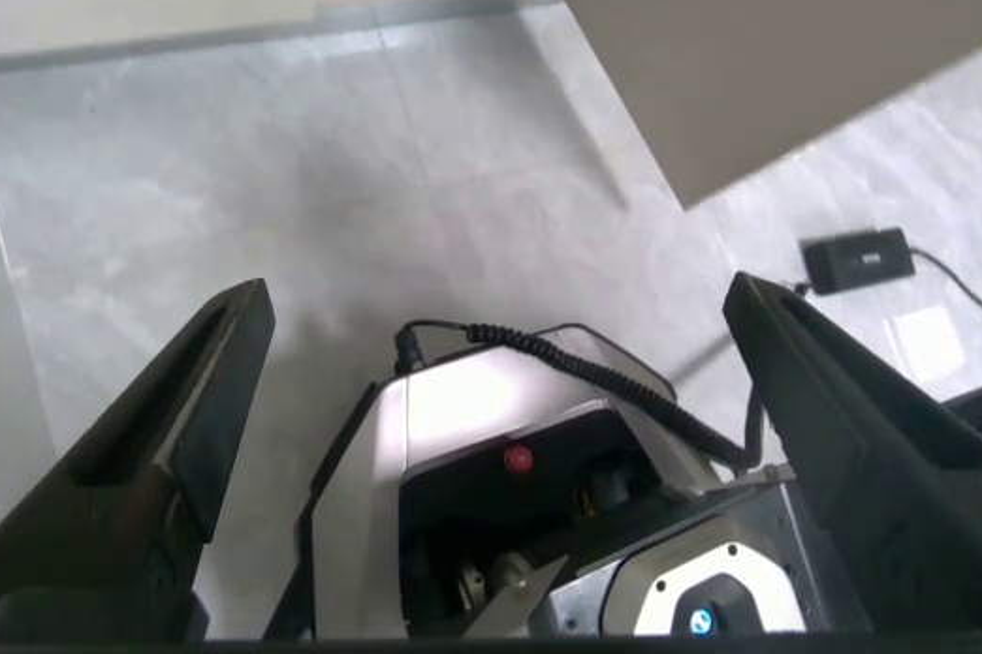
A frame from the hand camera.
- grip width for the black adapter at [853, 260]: 10 cm.
